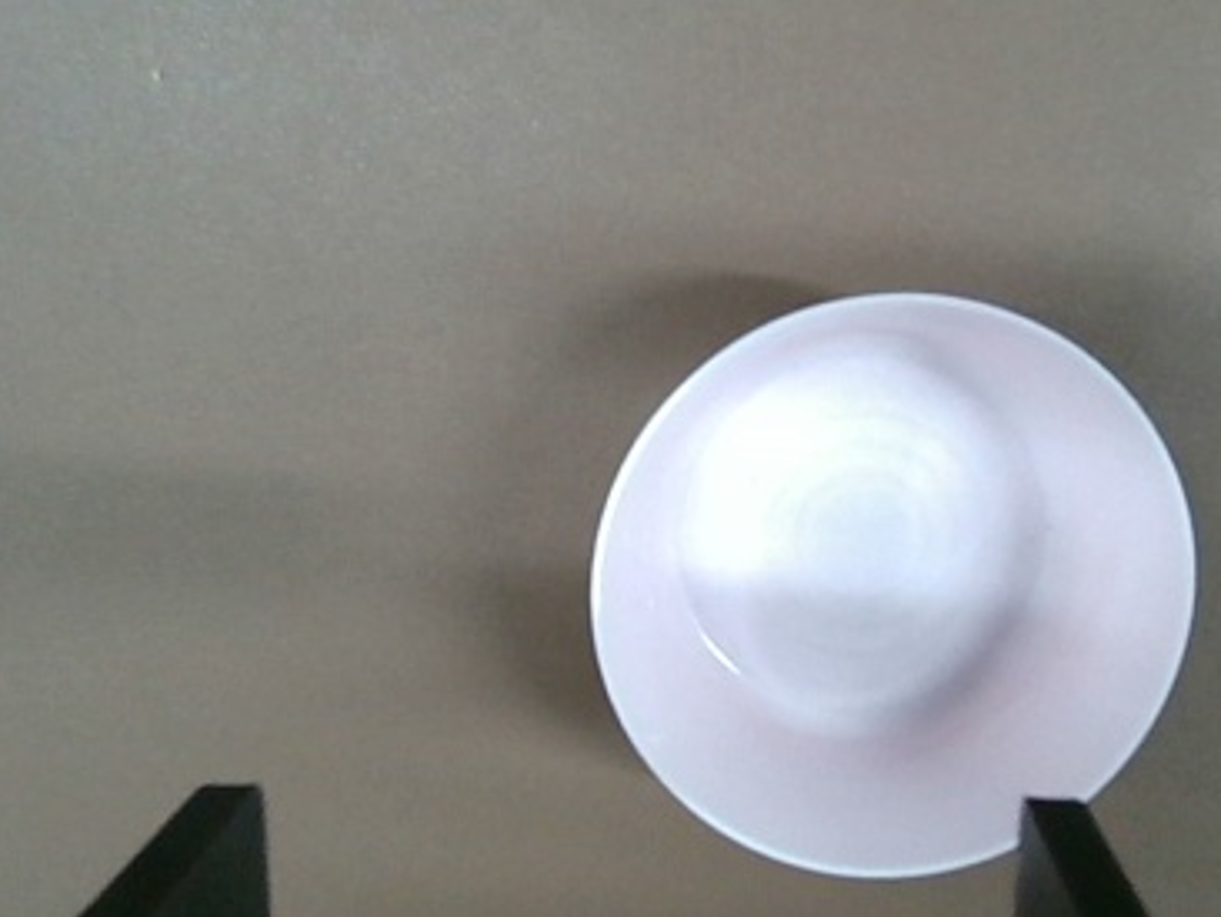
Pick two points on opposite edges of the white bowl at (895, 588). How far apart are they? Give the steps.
Actual size: about 12.1 cm
Edge pixels: (636, 746), (1147, 419)
Apparent size = sqrt((1147 - 636)^2 + (746 - 419)^2) = 607 px
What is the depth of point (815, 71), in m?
0.28
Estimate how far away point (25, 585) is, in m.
0.29
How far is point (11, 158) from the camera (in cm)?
27.3
